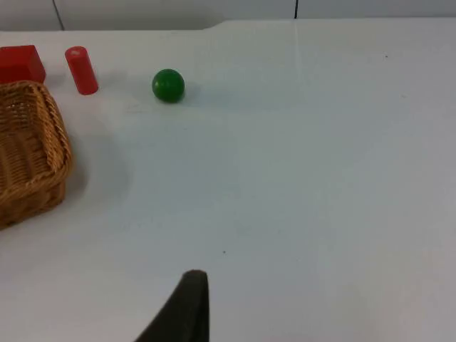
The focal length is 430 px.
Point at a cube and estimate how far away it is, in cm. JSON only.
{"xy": [21, 63], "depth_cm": 57.4}
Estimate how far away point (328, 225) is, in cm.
46.0
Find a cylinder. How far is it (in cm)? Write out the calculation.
Pixel: (82, 70)
Endpoints: (74, 46), (89, 94)
Apparent span = √((89 − 74)² + (94 − 46)²) = 50 px
Actual span ≈ 6.7 cm
Depth = focal length × actual span / apparent span = 430 × 6.7 / 50 = 57.6 cm
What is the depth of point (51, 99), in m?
0.514
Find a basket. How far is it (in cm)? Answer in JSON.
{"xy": [28, 149], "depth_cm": 51.4}
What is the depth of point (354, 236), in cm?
45.1
